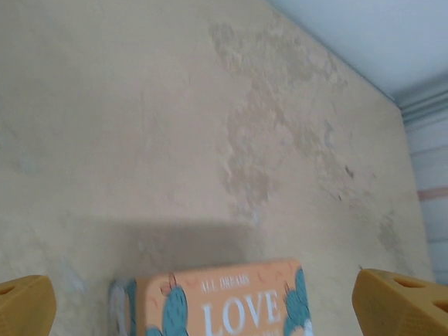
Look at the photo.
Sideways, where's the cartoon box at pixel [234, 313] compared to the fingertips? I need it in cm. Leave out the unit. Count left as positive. -2.7
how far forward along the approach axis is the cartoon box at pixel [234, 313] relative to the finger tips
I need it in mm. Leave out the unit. 95
